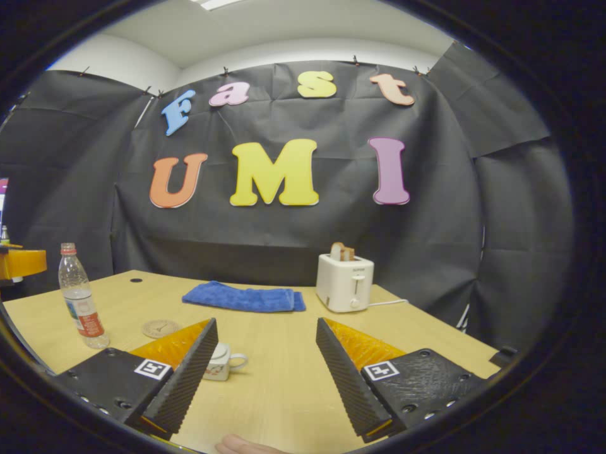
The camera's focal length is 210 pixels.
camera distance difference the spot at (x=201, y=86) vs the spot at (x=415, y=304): 9 inches
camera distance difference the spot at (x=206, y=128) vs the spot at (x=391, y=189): 6 inches
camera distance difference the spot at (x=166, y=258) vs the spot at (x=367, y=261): 9 inches
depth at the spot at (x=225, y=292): 24 inches
